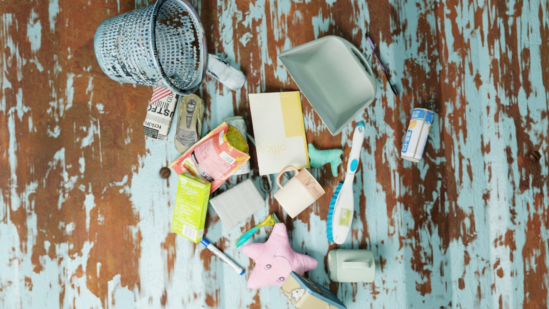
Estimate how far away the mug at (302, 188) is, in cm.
99.5
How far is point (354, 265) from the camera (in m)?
0.944
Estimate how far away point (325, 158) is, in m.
1.015
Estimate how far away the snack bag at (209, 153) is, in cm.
96.8
